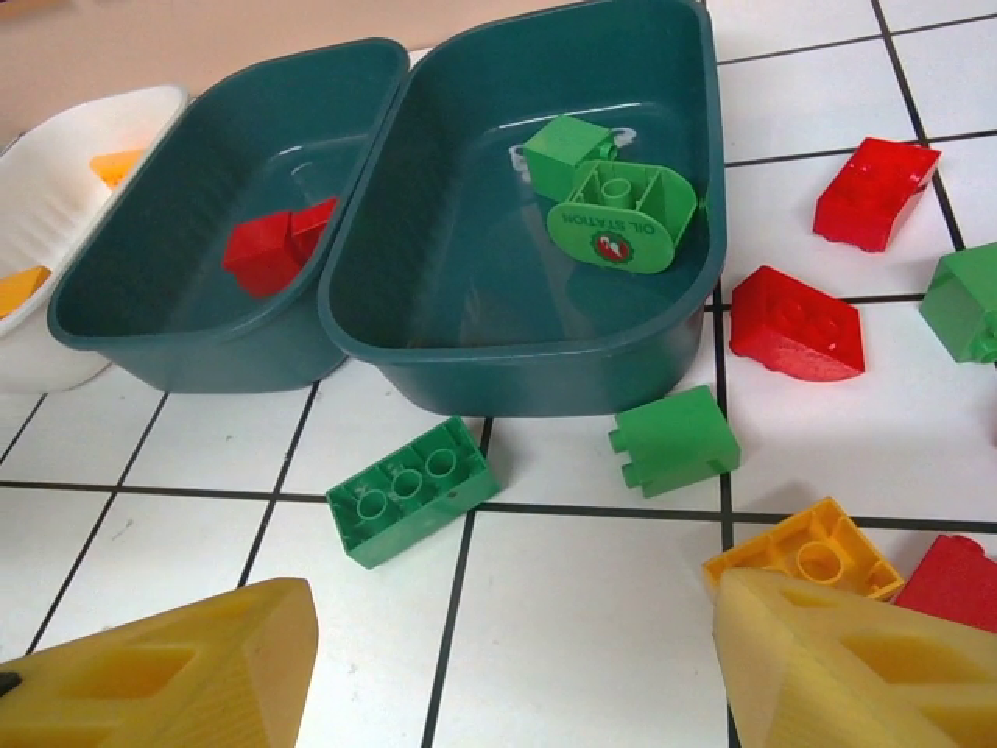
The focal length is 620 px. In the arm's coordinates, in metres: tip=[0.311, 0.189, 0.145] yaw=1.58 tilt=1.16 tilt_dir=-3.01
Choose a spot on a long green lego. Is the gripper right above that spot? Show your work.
Long green lego: pixel (960, 299)
Spot straight below the gripper: (628, 743)
Error right in the picture ≈ 0.142 m
Error up in the picture ≈ 0.130 m
Picture right, in the arm's axes = (cos(yaw), sin(yaw)) = (cos(1.58), sin(1.58)) = (-0.009, 1.000)
Picture up, in the arm's axes = (-sin(yaw), cos(yaw)) = (-1.000, -0.009)
Move = error right × picture right + error up × picture up = 0.142 × (-0.009, 1.000) + 0.130 × (-1.000, -0.009) = (-0.131, 0.141) m
Goal = tip + move = (0.311, 0.189) + (-0.131, 0.141) = (0.180, 0.330) m
Length of the move = √((-0.131)² + 0.141²) = 0.192 m
Lined up (within 0.02 m)? 0.192 ≥ 0.02, so no
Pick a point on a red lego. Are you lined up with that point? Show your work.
Red lego: pixel (795, 328)
Spot straight below the gripper: (628, 743)
Error right in the picture ≈ 0.085 m
Error up in the picture ≈ 0.130 m
Picture right, in the arm's axes = (cos(yaw), sin(yaw)) = (cos(1.58), sin(1.58)) = (-0.009, 1.000)
Picture up, in the arm's axes = (-sin(yaw), cos(yaw)) = (-1.000, -0.009)
Move = error right × picture right + error up × picture up = 0.085 × (-0.009, 1.000) + 0.130 × (-1.000, -0.009) = (-0.131, 0.084) m
Goal = tip + move = (0.311, 0.189) + (-0.131, 0.084) = (0.180, 0.273) m
Length of the move = √((-0.131)² + 0.084²) = 0.156 m
Lined up (within 0.02 m)? 0.156 ≥ 0.02, so no
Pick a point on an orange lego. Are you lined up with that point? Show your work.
Orange lego: pixel (818, 546)
Spot straight below the gripper: (628, 743)
Error right in the picture ≈ 0.069 m
Error up in the picture ≈ 0.048 m
Picture right, in the arm's axes = (cos(yaw), sin(yaw)) = (cos(1.58), sin(1.58)) = (-0.009, 1.000)
Picture up, in the arm's axes = (-sin(yaw), cos(yaw)) = (-1.000, -0.009)
Move = error right × picture right + error up × picture up = 0.069 × (-0.009, 1.000) + 0.048 × (-1.000, -0.009) = (-0.049, 0.069) m
Goal = tip + move = (0.311, 0.189) + (-0.049, 0.069) = (0.262, 0.258) m
Length of the move = √((-0.049)² + 0.069²) = 0.085 m
Lined up (within 0.02 m)? 0.085 ≥ 0.02, so no
